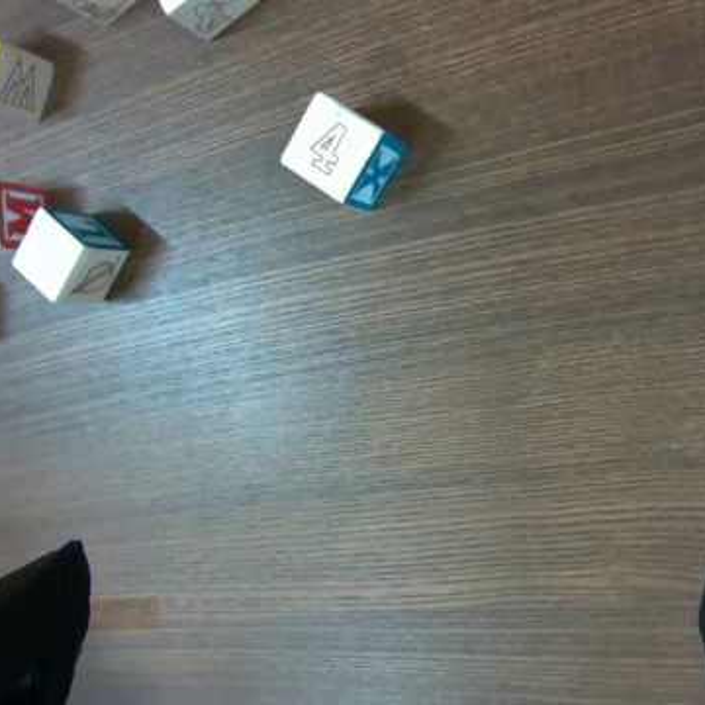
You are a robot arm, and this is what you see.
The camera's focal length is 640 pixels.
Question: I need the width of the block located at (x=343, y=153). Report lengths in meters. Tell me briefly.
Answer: A gripper closing on the block located at (x=343, y=153) needs an opening of about 0.039 m.

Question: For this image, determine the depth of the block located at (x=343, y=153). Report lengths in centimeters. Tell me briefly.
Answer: The block located at (x=343, y=153) appears at a camera distance of 22.9 cm.

